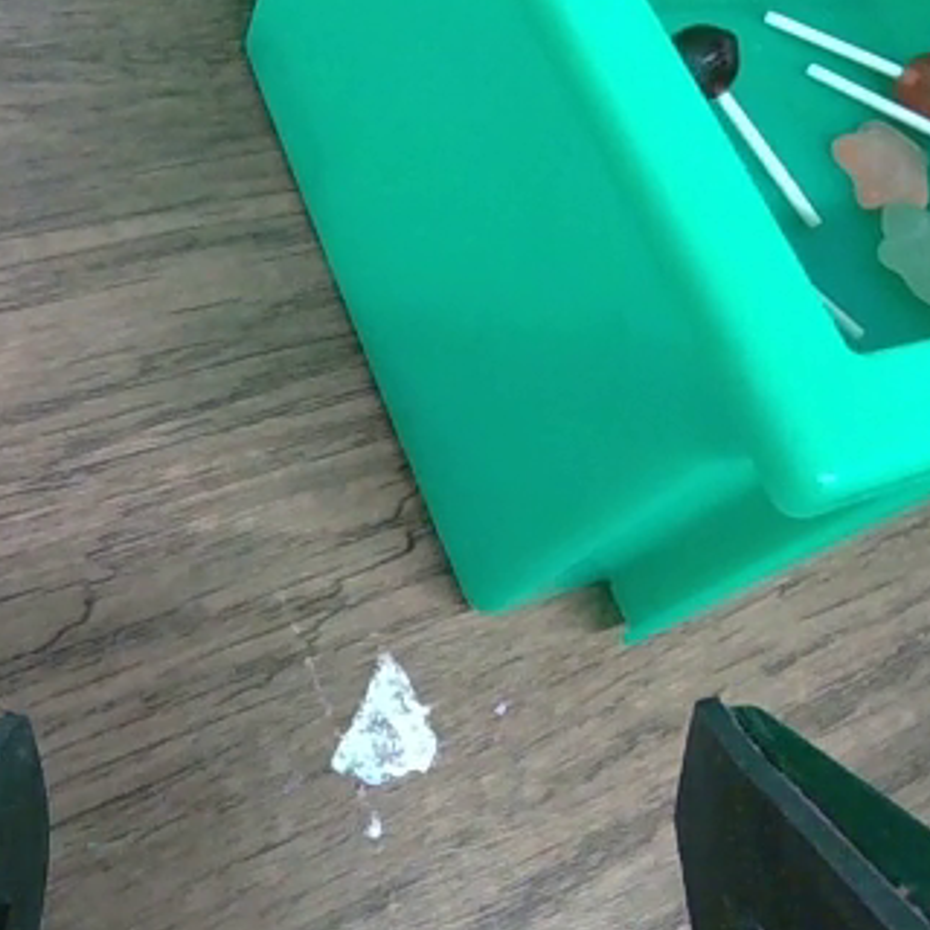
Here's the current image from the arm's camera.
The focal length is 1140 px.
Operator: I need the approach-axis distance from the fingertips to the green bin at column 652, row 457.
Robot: 1.0 in
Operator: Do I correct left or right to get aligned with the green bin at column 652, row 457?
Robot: right
